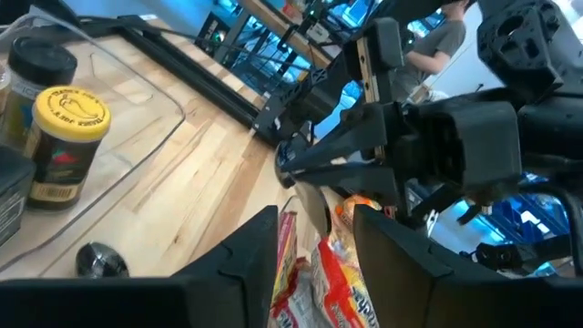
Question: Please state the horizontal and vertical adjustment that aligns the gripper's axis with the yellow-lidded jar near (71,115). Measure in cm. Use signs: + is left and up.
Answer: [17.8, 1.7]

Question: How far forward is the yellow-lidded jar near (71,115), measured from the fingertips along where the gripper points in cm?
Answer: 12.3

